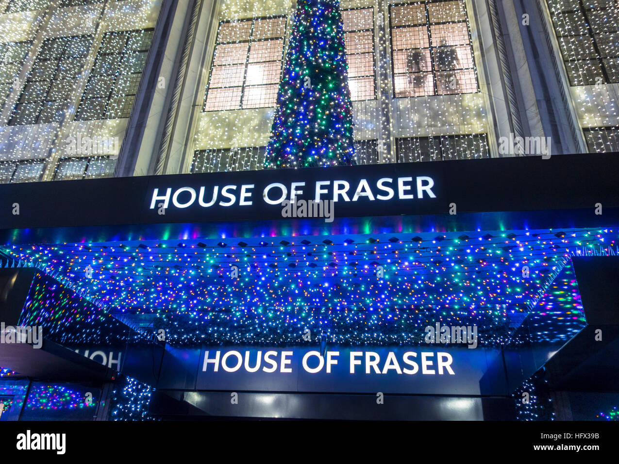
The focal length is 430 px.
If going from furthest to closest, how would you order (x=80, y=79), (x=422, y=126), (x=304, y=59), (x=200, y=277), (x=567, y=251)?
(x=80, y=79), (x=422, y=126), (x=304, y=59), (x=200, y=277), (x=567, y=251)

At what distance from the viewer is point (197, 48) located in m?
13.3

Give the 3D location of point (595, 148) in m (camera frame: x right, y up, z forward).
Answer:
(6.52, 1.90, 9.92)

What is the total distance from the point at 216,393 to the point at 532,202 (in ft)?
21.6

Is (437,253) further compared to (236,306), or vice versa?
(236,306)

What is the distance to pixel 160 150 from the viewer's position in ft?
37.6

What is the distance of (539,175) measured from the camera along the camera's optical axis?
4.27 m

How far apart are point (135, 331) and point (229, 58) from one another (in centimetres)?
928

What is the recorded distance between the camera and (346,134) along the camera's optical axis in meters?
7.11

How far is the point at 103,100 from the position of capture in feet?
42.0

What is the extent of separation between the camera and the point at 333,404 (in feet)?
25.7

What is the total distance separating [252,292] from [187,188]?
2.09 meters

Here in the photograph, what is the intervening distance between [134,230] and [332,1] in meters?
6.48

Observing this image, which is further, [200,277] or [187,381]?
[187,381]

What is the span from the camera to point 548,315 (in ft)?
16.3

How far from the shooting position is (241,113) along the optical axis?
12.1 metres

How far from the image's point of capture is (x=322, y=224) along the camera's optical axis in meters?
4.47

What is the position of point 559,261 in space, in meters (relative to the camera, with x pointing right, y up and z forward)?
(2.89, -0.35, 5.04)

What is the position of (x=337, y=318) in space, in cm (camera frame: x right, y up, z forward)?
(46, -142, 710)

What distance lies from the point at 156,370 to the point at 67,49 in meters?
11.7

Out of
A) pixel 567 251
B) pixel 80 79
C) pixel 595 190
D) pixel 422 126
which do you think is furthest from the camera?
pixel 80 79

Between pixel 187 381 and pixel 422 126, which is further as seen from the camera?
pixel 422 126

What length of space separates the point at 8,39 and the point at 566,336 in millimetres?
17964
